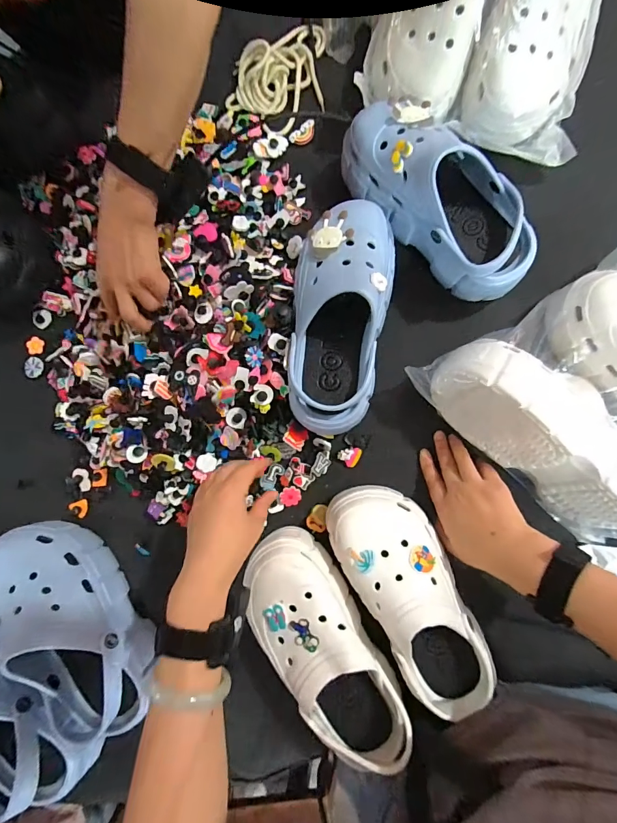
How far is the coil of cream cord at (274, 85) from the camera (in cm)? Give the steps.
Opposite edges: (286, 33), (285, 134)
Real size ≈ 13.1 cm
Apparent size = √((286 - 285)² + (134 - 33)²) = 101 px
Focal length ≈ 380 px
Distance from the camera = focal length · real size / apparent size = 380 · 13.1 / 101 = 49.3 cm
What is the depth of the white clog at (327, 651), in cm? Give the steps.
Opposite edges: (263, 539), (391, 775)
Real size ≈ 29.8 cm
Apparent size = √((391 - 263)² + (775 - 539)²) = 268 px
Distance from the camera = focal length · real size / apparent size = 380 · 29.8 / 268 = 42.3 cm
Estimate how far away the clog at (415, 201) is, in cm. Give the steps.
Opposite edges: (357, 114), (523, 278)
Real size ≈ 26.6 cm
Apparent size = √((523 - 357)² + (278 - 114)²) = 233 px
Distance from the camera = focal length · real size / apparent size = 380 · 26.6 / 233 = 43.4 cm
